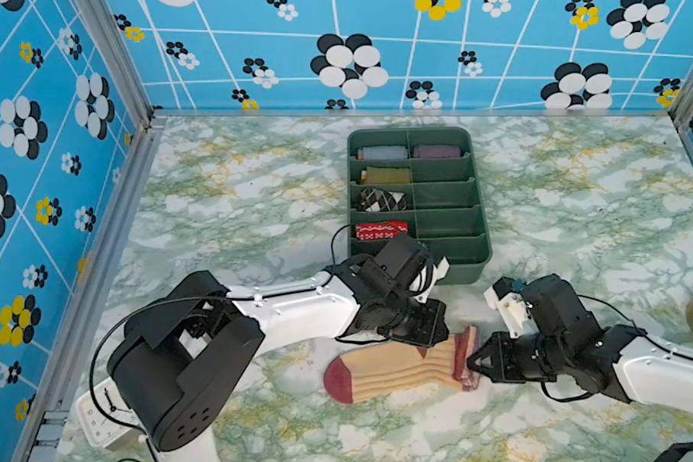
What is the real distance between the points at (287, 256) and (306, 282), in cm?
39.7
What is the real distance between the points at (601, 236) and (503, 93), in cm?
37.2
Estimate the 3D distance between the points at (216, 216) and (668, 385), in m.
0.787
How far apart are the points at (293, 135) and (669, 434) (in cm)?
84.1
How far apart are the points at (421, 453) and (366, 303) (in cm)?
29.7
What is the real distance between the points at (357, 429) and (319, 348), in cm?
13.6
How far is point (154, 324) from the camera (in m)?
0.494
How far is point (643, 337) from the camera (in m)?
0.635
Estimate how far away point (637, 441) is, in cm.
80.9
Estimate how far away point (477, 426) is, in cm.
82.6
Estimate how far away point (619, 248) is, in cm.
101.3
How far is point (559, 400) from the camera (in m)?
0.734
